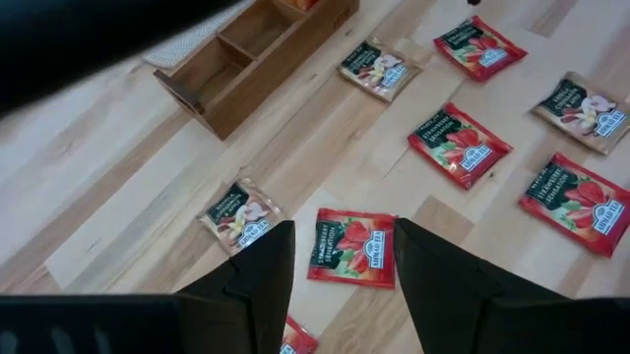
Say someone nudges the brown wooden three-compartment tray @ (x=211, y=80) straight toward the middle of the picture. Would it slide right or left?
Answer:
right
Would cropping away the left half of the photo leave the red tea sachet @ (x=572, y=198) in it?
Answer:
yes
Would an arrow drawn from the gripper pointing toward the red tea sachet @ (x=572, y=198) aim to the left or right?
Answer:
right
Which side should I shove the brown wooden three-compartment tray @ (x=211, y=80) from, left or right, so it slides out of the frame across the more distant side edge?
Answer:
left
